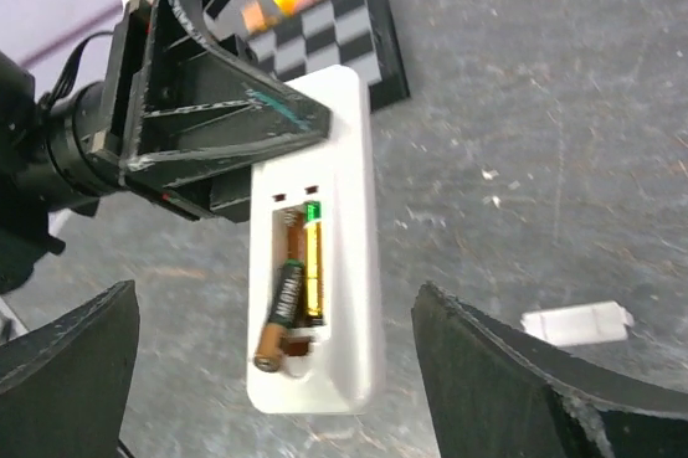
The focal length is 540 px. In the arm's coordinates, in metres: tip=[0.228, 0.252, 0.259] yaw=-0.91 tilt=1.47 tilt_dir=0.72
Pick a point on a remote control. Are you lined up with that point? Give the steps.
Remote control: at (353, 241)
Where the gripper would land if lowered straight down: (329, 331)
Offset right in the image: about 0.012 m
Offset up in the image: about 0.030 m
Image right, in the arm's axes = (cos(yaw), sin(yaw)) = (cos(-0.91), sin(-0.91)) = (0.614, -0.790)
Image up, in the arm's axes = (-sin(yaw), cos(yaw)) = (0.790, 0.614)
Move = offset right * image right + offset up * image up = 0.012 * (0.614, -0.790) + 0.030 * (0.790, 0.614) = (0.031, 0.009) m
Target = tip + move = (0.228, 0.252) + (0.031, 0.009) = (0.259, 0.261) m
Distance to move = sqrt(0.031^2 + 0.009^2) = 0.032 m
Lined up (within 0.02 m)? 0.032 >= 0.02, so no
